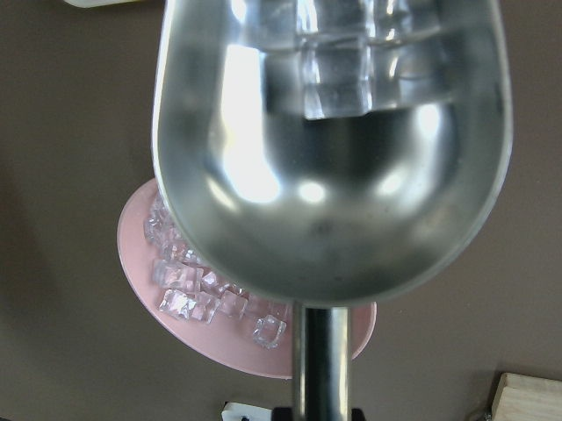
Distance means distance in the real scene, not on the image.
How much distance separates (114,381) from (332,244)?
0.665 m

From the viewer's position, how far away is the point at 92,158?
0.404m

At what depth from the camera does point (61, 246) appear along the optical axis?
503 millimetres

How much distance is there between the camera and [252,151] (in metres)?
0.134

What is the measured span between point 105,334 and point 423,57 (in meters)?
0.593

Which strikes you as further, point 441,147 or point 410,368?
point 410,368

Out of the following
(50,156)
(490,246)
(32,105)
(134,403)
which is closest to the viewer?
(490,246)

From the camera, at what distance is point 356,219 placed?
12.5 cm

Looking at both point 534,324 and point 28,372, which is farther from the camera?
point 28,372

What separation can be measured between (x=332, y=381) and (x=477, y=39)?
17.0 cm

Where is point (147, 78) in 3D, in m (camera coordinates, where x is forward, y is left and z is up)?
(0.336, 0.111, 0.108)

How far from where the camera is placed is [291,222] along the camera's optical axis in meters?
0.125

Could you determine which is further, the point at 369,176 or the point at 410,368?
the point at 410,368

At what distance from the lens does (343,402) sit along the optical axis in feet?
0.356

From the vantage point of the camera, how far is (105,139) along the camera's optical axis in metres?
0.386

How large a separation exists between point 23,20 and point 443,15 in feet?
1.190

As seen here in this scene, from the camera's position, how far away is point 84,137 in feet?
1.287

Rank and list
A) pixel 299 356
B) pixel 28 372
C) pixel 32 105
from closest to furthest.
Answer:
pixel 299 356 < pixel 32 105 < pixel 28 372

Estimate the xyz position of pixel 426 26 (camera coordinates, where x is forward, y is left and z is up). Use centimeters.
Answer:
(12.2, -4.3, 5.5)

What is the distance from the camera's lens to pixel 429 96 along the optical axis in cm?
13.3

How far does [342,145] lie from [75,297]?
0.539m

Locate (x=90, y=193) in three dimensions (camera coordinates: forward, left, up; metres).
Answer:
(0.433, 0.204, 0.017)

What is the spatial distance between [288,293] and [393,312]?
30.7 centimetres
